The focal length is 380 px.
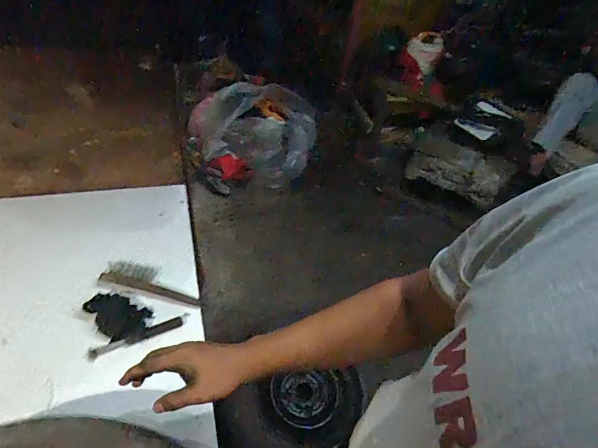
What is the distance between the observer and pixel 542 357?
20.2cm

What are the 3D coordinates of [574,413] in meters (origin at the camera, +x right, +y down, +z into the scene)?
(0.126, 0.087, 0.177)

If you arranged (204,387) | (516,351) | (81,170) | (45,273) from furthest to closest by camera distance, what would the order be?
(81,170) > (45,273) > (204,387) > (516,351)

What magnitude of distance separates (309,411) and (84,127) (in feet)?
2.336

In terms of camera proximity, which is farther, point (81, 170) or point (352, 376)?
point (81, 170)

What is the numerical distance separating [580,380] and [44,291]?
2.745 ft

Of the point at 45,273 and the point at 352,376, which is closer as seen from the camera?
the point at 352,376

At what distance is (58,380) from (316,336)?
49.3cm

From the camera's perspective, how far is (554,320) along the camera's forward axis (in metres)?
0.208

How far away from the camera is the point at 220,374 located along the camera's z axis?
437mm

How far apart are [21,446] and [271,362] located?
0.303 meters

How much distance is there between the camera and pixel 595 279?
8.05 inches

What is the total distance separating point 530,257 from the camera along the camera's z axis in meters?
0.247

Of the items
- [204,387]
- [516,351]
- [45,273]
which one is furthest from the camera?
[45,273]

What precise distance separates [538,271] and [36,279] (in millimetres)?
842

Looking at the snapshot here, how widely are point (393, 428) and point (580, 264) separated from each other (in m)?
0.190

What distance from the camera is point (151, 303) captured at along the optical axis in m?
0.736

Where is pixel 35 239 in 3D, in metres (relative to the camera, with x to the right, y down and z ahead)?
(-0.550, 0.032, 0.784)

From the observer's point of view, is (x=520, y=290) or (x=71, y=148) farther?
(x=71, y=148)

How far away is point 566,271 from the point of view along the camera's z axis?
219mm

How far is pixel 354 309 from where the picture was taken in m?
0.451

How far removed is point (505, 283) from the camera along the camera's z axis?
0.827 ft

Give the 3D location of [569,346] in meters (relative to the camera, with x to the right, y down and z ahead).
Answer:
(0.136, 0.062, 0.195)
